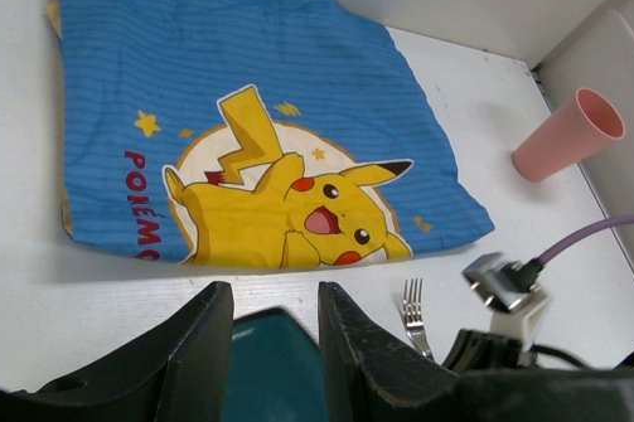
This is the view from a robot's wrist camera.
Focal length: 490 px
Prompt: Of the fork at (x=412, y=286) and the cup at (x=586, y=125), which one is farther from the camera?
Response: cup

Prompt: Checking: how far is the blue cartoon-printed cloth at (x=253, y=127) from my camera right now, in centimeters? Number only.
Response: 54.3

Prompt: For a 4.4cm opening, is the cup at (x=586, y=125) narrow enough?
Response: No.

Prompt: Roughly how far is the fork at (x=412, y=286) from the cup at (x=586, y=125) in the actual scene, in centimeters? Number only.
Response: 32.8

